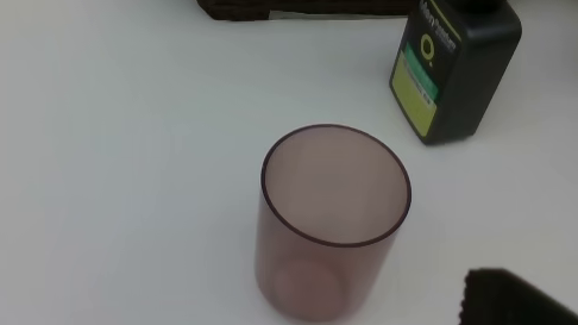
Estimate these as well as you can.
Question: If I nudge the dark bottle seen at column 463, row 33 closer to the cup, which way does it travel in the photo, left or right?
A: left
B: right
Answer: A: left

Question: Pushing the cup over toward the dark bottle seen at column 463, row 33: right or left, camera view?
A: left
B: right
Answer: B: right

Question: If a waterline drawn on the image rose steadily from its bottom edge, which of the dark bottle seen at column 463, row 33 or the cup would it reach last?
A: the cup
B: the dark bottle
Answer: B: the dark bottle

